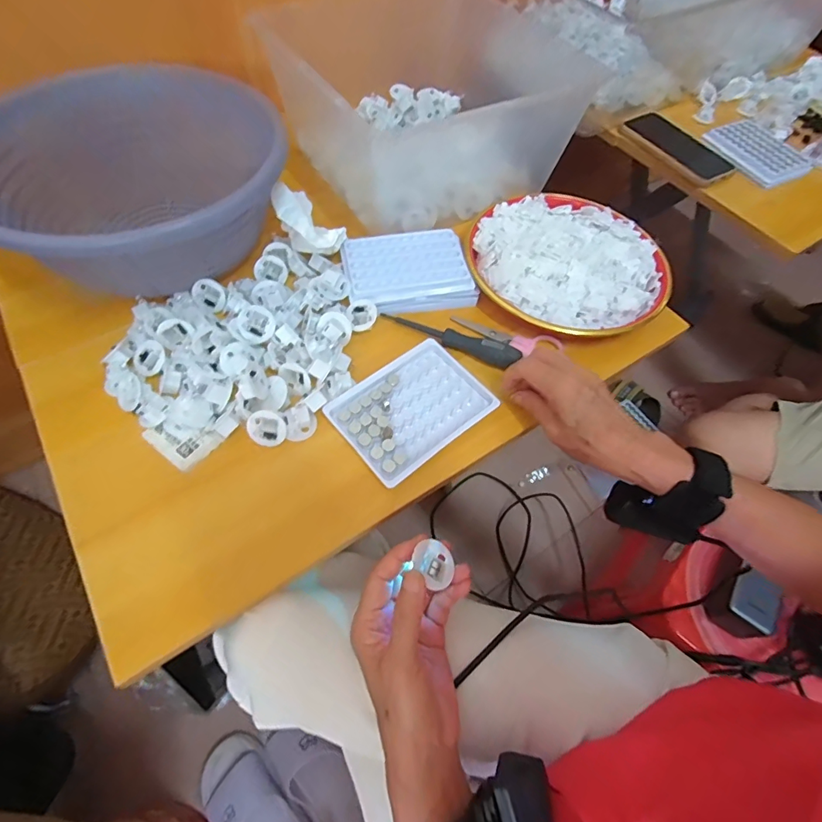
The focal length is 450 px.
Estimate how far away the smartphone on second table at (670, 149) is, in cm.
66.7
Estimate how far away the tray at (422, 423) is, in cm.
40.6
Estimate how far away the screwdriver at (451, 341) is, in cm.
44.4
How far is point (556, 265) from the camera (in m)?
0.484
